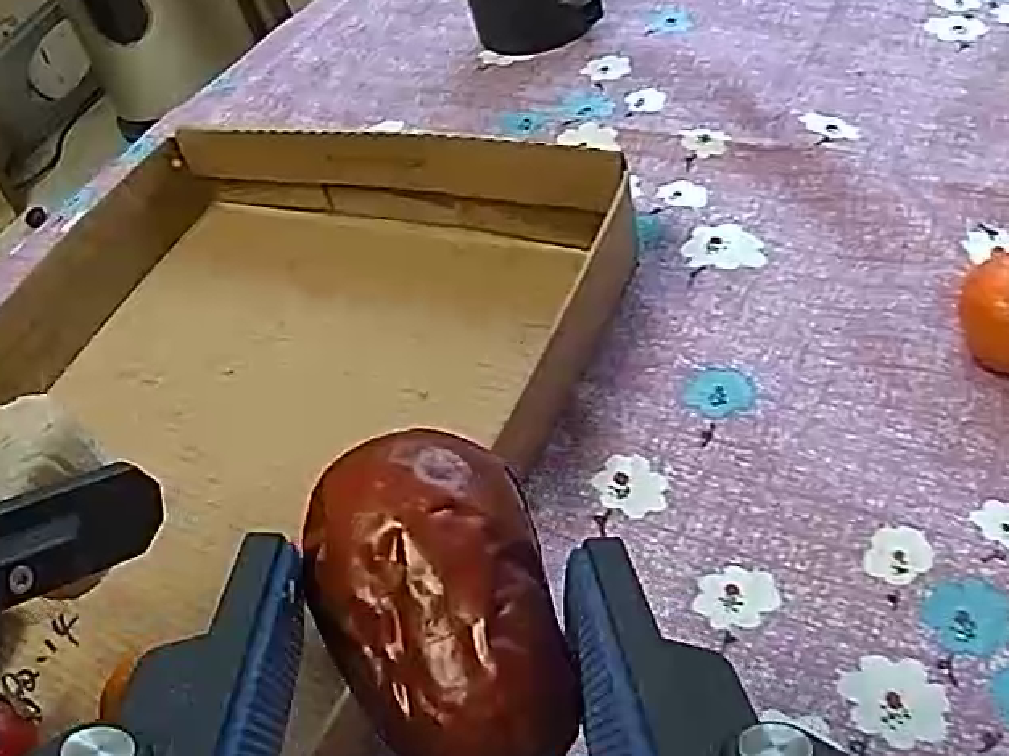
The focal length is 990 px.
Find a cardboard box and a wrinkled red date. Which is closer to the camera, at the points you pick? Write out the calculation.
Cardboard box: pixel (261, 299), depth ~ 36.2 cm
Wrinkled red date: pixel (432, 605), depth ~ 10.7 cm
Compare the depths: 10.7 < 36.2
Answer: wrinkled red date
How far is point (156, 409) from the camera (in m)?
0.333
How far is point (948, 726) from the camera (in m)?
0.184
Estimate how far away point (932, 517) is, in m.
0.220
